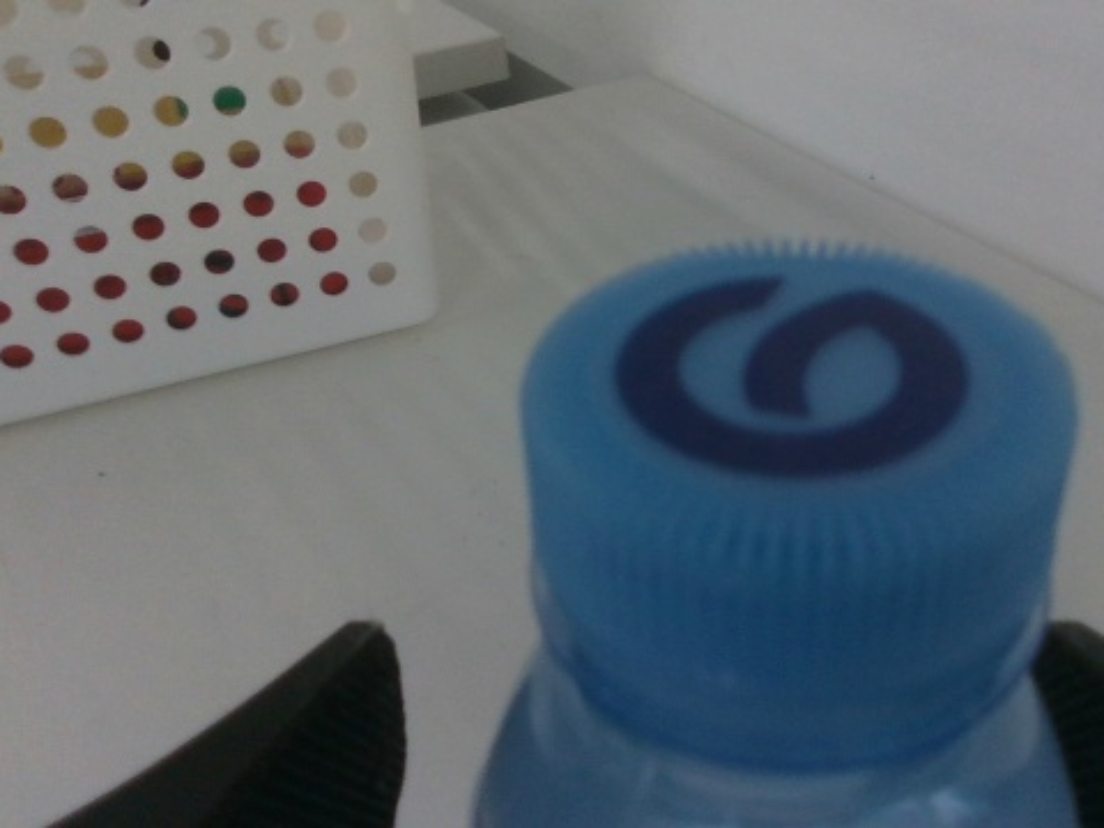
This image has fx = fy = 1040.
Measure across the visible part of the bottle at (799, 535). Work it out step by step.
True size ~ 13.6 cm
Edges: (534, 535), (1052, 535)
Size in pixels = 1052 - 534 = 518 px
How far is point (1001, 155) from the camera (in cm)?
39.5
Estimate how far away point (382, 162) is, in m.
0.34
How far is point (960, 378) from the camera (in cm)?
33.0
